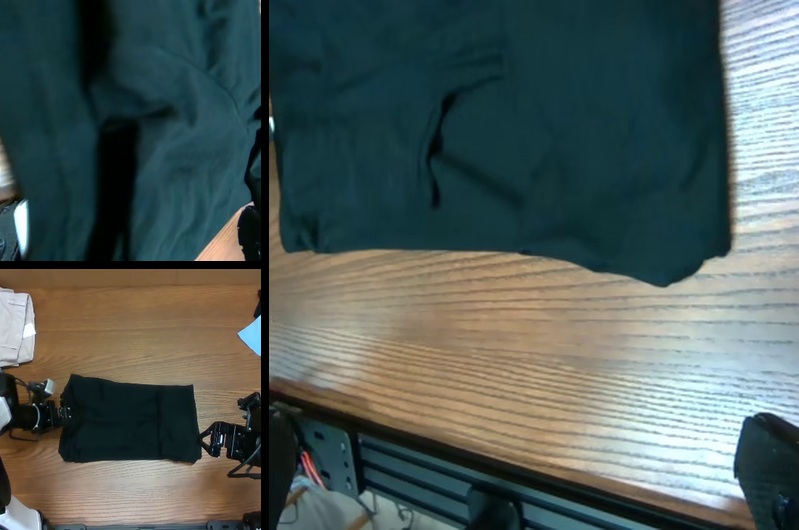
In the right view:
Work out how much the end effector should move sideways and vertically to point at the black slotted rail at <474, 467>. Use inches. left by 1.3 inches, then down by 8.7 inches
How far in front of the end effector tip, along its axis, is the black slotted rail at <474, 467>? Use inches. 7.6 inches
